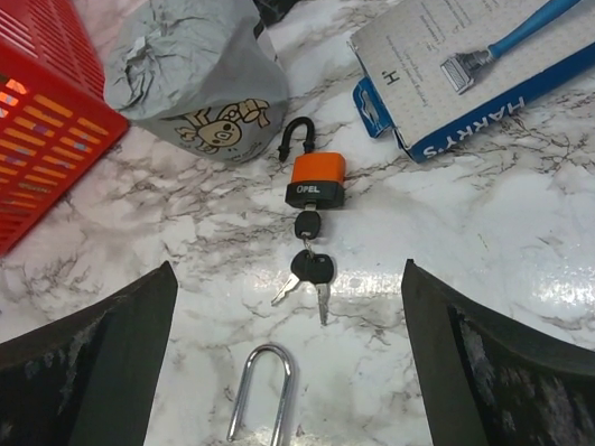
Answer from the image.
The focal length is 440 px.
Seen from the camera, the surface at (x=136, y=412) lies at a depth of 11.5 centimetres.
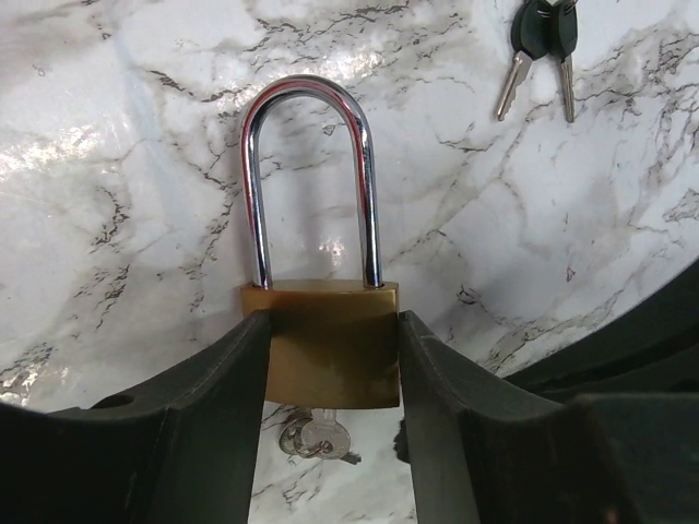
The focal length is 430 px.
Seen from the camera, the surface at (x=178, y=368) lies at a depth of 9.5 centimetres.
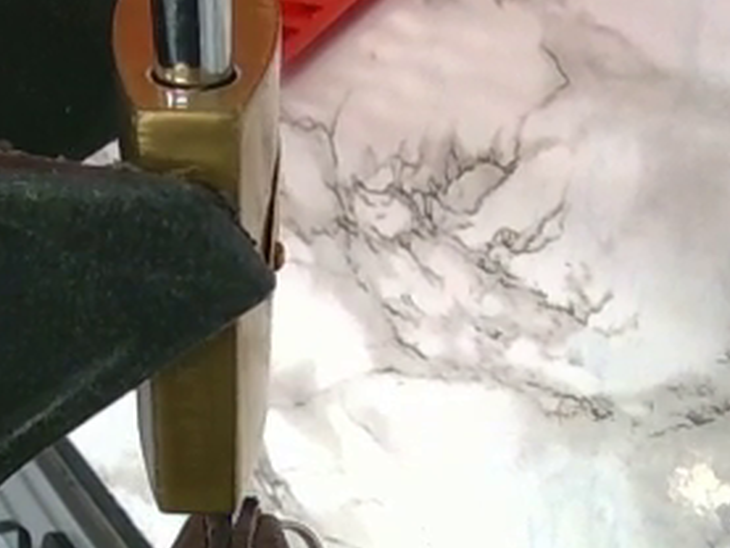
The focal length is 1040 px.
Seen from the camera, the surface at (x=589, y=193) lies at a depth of 30.0 centimetres.
